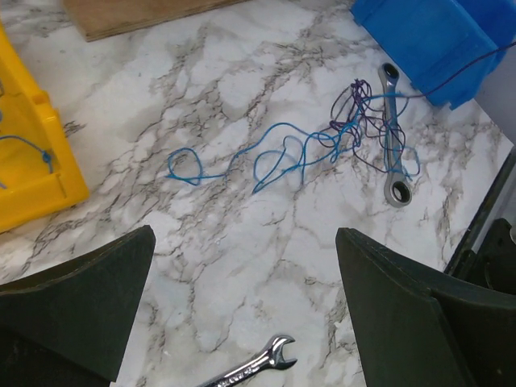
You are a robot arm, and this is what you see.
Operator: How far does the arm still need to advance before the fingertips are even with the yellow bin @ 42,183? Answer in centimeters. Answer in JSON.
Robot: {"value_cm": 6.7}
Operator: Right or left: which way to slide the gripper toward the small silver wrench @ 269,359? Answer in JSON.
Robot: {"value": "right"}
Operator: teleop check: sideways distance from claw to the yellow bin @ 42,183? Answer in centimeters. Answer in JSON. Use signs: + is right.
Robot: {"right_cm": -14.6}
